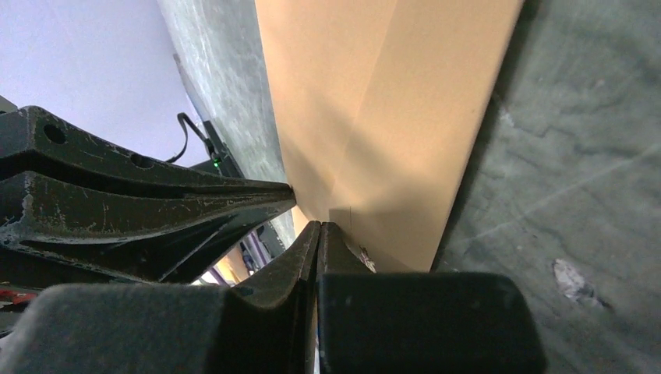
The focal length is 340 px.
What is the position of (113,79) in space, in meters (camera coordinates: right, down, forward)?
(-0.384, -0.183, 0.575)

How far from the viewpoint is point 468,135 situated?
6.1cm

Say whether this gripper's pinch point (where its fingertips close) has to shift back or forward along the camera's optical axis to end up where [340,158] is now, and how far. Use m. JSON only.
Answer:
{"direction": "back", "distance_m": 0.031}

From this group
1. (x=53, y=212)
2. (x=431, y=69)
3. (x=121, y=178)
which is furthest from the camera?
(x=121, y=178)

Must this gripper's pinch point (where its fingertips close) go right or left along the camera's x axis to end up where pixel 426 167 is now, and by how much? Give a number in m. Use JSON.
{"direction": "right", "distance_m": 0.026}

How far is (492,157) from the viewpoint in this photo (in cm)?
5.9

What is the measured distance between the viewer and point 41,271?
0.359ft

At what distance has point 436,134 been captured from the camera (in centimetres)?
6.9

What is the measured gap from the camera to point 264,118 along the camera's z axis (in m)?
0.194

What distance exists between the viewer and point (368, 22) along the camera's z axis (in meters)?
0.075

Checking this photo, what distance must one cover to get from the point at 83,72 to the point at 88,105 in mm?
59

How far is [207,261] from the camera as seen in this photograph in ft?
0.622

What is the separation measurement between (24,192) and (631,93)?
14.3 centimetres

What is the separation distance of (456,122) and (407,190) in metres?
0.028

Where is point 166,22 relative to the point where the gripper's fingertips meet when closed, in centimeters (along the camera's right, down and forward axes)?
(-26.1, -27.4, 37.7)

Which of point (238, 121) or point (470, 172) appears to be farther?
point (238, 121)

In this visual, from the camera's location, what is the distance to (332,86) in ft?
0.337

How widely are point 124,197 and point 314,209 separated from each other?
8.2cm

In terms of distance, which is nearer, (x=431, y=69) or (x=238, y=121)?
(x=431, y=69)

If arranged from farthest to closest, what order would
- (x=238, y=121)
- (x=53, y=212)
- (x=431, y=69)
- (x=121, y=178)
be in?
(x=238, y=121) → (x=121, y=178) → (x=53, y=212) → (x=431, y=69)

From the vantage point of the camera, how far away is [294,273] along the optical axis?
8.6 centimetres

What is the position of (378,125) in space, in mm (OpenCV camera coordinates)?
(11, -16, 88)

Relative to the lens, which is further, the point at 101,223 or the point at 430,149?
the point at 101,223

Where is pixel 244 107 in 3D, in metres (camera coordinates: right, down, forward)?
(-0.064, -0.055, 0.236)

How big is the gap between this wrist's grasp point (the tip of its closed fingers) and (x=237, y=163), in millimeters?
279

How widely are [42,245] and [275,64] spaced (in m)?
0.103

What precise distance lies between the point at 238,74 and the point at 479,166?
7.20 inches
